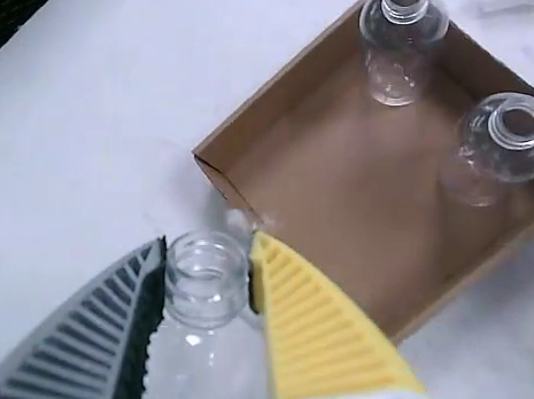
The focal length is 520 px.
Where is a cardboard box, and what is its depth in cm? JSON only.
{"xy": [334, 167], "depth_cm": 33.1}
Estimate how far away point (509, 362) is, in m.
0.284
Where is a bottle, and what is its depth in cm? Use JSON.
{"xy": [403, 21], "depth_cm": 24.6}
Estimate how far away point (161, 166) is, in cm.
36.7
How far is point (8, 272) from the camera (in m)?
0.379
